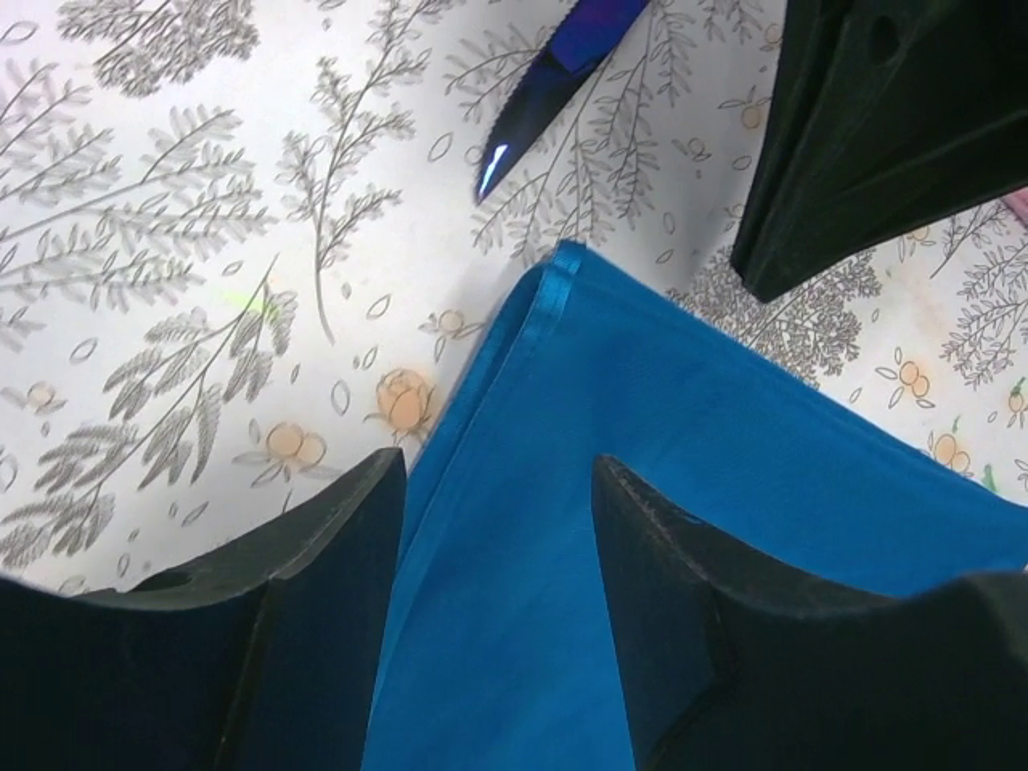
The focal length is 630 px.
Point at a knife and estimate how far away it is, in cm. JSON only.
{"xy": [595, 28], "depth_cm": 21.3}
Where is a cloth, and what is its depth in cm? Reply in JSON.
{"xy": [498, 670], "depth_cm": 20.8}
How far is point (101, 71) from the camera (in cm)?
17.9
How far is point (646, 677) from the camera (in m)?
0.094
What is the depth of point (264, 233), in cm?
19.0
